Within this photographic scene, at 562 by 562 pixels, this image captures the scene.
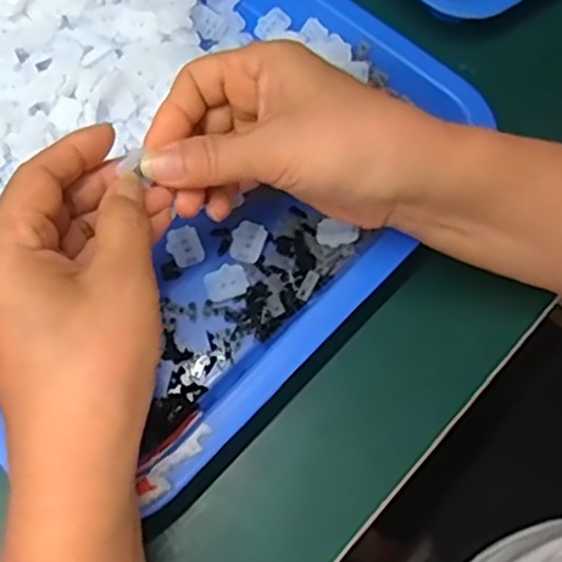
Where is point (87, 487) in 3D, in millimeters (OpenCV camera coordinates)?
(-63, 66, 226)

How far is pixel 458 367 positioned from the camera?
14.03 inches

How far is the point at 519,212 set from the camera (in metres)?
0.301

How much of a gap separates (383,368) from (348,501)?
0.064 meters

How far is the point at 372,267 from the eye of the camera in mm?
334

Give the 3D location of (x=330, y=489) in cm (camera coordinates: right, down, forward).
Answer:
(2.2, 9.4, 33.4)

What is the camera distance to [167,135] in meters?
0.295

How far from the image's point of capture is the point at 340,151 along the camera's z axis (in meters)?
0.273

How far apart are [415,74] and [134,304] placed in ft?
0.755

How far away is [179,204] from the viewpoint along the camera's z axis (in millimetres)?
301

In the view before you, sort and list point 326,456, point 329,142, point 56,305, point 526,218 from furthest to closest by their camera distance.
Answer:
point 326,456 > point 526,218 > point 329,142 > point 56,305

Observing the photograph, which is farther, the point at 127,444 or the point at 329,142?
the point at 329,142

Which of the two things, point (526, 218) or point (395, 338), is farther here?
point (395, 338)

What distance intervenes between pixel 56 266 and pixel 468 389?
21.2 cm

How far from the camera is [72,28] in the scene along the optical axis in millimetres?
382

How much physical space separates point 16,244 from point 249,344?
0.145 metres

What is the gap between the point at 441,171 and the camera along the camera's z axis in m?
0.279

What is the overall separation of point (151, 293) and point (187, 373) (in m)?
0.096

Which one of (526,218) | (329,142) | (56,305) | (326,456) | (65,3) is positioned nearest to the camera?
(56,305)

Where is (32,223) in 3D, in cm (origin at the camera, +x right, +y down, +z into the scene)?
(-8.9, -2.0, 23.7)

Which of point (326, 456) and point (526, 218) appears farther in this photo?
point (326, 456)

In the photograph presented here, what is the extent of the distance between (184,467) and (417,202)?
145 mm

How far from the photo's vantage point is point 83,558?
226 mm
